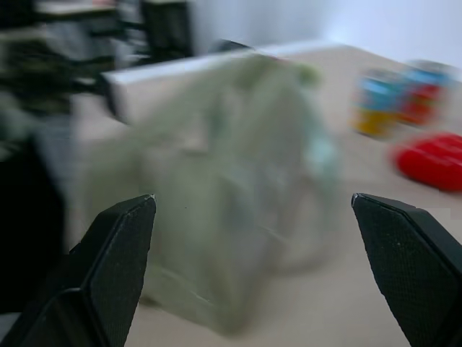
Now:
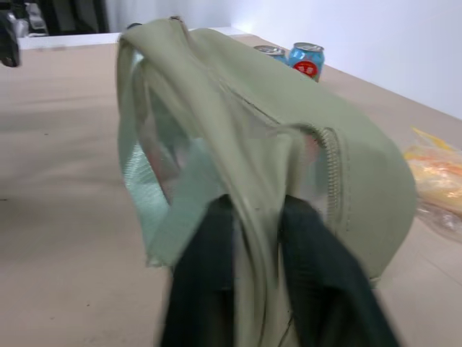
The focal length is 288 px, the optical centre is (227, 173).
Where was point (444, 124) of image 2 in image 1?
out of view
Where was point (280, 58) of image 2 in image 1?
[400, 85]
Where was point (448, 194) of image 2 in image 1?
out of view
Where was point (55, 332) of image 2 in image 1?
out of view
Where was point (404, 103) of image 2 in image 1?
out of view
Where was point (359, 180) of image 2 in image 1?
out of view
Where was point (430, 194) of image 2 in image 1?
out of view
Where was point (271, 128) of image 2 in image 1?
out of view
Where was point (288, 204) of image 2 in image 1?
on the gripper
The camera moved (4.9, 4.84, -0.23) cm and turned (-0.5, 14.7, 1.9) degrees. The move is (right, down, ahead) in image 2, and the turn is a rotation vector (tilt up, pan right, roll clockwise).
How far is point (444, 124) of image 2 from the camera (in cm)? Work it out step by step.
In image 1: out of view, so can't triangulate
Depth ≈ 49.4 cm
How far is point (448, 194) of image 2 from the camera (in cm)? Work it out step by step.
In image 1: out of view, so can't triangulate
Depth ≈ 29.3 cm
